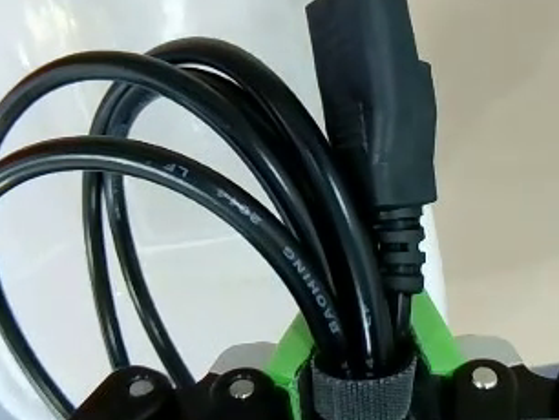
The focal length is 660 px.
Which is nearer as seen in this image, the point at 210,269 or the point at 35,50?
the point at 35,50

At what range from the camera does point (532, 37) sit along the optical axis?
0.296 metres

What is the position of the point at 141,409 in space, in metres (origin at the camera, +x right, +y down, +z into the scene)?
(-0.024, 0.034, 0.107)

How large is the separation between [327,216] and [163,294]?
263 mm

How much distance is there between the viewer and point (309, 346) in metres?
0.129

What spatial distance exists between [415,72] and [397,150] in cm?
1.5

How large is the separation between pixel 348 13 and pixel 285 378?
67 mm

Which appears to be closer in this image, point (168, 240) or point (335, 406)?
point (335, 406)

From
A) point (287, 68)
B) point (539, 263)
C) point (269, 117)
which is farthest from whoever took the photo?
point (539, 263)

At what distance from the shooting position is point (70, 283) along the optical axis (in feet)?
1.124

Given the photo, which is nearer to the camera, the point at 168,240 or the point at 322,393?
the point at 322,393

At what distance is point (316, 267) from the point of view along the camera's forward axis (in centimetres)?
12.4

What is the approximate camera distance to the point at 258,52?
0.315 m

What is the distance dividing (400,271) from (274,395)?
3.5 centimetres

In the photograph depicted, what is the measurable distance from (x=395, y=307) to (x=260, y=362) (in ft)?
0.093

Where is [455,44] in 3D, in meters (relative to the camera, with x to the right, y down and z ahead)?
(0.084, -0.079, 0.305)

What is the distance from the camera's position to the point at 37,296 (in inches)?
12.79

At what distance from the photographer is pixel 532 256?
0.342 metres

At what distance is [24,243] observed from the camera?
324 millimetres

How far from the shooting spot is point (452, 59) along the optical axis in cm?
30.8

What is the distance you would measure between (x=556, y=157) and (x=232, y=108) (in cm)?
24.5

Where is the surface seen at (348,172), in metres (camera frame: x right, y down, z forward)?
(0.013, -0.007, 0.123)

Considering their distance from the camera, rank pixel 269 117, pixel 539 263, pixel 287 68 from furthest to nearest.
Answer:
pixel 539 263
pixel 287 68
pixel 269 117
